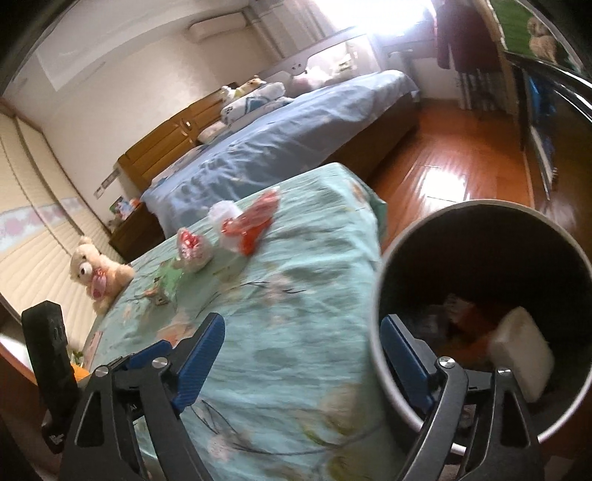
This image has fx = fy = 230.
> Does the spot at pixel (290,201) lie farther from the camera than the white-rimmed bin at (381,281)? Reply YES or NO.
YES.
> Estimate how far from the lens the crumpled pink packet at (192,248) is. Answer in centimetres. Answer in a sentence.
The depth of the crumpled pink packet at (192,248) is 33.0 centimetres.
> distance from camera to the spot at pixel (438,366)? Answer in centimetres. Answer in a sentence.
The spot at pixel (438,366) has a depth from the camera of 6.7 centimetres.
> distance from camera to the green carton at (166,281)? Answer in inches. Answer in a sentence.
The distance from the camera to the green carton at (166,281) is 13.4 inches.
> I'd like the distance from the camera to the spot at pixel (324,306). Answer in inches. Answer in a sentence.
Along the camera's viewing axis, the spot at pixel (324,306) is 7.8 inches out.
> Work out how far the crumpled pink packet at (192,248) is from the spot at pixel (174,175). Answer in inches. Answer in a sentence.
The estimated distance from the spot at pixel (174,175) to the crumpled pink packet at (192,248) is 61.7 inches.
